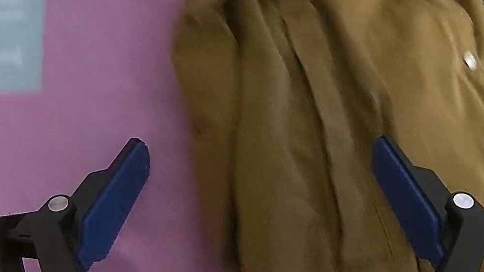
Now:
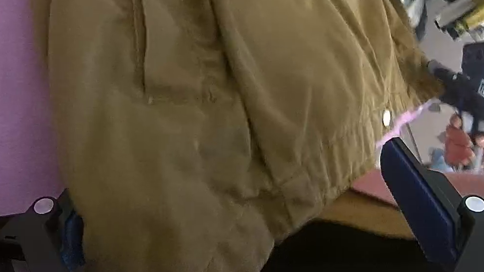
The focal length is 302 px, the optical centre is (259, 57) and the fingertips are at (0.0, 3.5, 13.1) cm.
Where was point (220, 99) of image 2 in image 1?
[397, 252]
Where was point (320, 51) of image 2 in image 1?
[472, 167]
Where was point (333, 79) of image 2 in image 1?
[482, 193]
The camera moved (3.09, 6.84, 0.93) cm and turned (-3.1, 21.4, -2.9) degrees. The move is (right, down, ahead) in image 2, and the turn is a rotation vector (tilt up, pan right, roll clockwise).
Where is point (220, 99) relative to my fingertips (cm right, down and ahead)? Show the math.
Same point in image 1: (397, 252)
Lens distortion: too large to triangulate
Depth by eye ≈ 13.5 cm
Right of the camera = (x - centre x) × depth / focal length = (220 - 259) × 13.5 / 302 = -1.7 cm
Down from the camera = (y - centre y) × depth / focal length = (99 - 57) × 13.5 / 302 = 1.9 cm
Offset = (right, down, depth) - fingertips = (-1.7, 1.9, 13.5) - (0.0, 3.5, 13.1) = (-1.7, -1.6, 0.4) cm
If I closed now, would that point be between the fingertips? maybe
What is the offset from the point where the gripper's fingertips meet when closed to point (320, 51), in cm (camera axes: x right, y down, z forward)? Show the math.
Same point in image 1: (472, 167)
Lens distortion: too large to triangulate
Depth by eye ≈ 17.9 cm
Right of the camera = (x - centre x) × depth / focal length = (320 - 259) × 17.9 / 302 = 3.6 cm
Down from the camera = (y - centre y) × depth / focal length = (51 - 57) × 17.9 / 302 = -0.4 cm
Offset = (right, down, depth) - fingertips = (3.6, -0.4, 17.9) - (0.0, 3.5, 13.1) = (3.6, -3.9, 4.8) cm
If I closed now, would that point be between the fingertips? no
